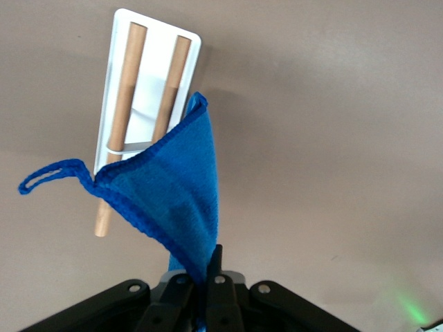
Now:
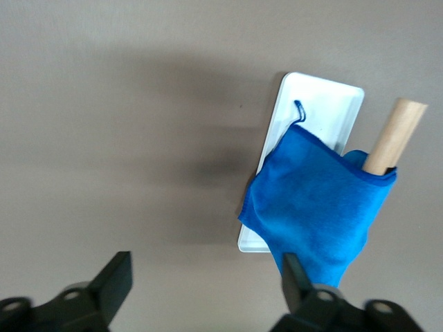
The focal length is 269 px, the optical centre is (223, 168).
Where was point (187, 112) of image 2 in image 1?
[24, 33]
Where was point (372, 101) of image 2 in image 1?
[216, 49]
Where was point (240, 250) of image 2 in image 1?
hidden
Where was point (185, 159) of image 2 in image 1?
[30, 80]
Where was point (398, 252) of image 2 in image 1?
[265, 203]
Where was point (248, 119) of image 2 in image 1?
[89, 50]
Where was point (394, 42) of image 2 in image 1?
out of view
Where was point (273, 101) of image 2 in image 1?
[111, 35]
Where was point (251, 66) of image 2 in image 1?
out of view
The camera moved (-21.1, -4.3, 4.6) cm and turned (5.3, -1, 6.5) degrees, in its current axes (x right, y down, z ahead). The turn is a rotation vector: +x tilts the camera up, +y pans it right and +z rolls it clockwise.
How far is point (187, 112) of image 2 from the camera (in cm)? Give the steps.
Match in image 1: (24, 33)
Lens distortion: small
With the camera's turn undone = (24, 33) rotated by (-5.3, 1, -6.5) degrees = (26, 86)
Parallax in x = 26 - 187 = -161 px
Pixels from centre = 26 - 223 = -197 px
Depth = (focal length * move right - pixels from centre * move ahead) / parallax = (269 * (-21.1) - (-197) * 4.6) / (-161) = (-5675.9 - (-906.2)) / (-161) = -4769.7 / (-161) = 29.6 cm
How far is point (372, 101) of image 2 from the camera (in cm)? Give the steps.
Match in image 1: (216, 49)
Lens distortion: small
With the camera's turn undone = (216, 49) rotated by (-5.3, 1, -6.5) degrees = (209, 79)
Parallax in x = 209 - 372 = -163 px
Pixels from centre = 209 - 223 = -14 px
Depth = (focal length * move right - pixels from centre * move ahead) / parallax = (269 * (-21.1) - (-14) * 4.6) / (-163) = (-5675.9 - (-64.4)) / (-163) = -5611.5 / (-163) = 34.4 cm
